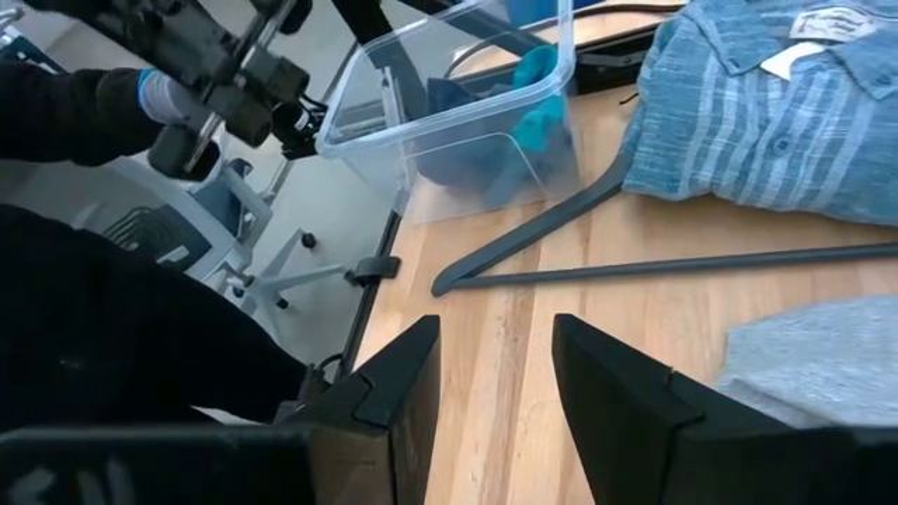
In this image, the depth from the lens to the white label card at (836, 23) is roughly 13.6 inches.
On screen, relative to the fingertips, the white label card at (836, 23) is higher.
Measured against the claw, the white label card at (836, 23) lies right.
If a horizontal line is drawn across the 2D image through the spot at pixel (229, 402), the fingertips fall above it.
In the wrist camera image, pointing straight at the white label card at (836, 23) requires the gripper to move up.
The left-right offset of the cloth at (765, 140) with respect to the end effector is 8.4 inches to the right.
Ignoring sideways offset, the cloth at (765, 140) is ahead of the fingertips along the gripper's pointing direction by 9.2 inches.
